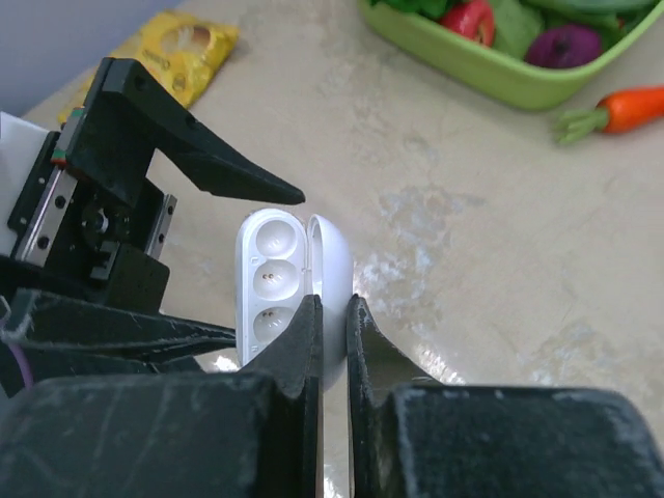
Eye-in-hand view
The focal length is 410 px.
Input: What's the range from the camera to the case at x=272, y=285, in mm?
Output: 149 millimetres
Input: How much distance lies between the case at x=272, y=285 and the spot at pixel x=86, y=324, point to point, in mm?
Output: 90 millimetres
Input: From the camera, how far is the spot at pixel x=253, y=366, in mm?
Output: 83 millimetres
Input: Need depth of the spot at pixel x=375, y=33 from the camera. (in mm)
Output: 560 millimetres
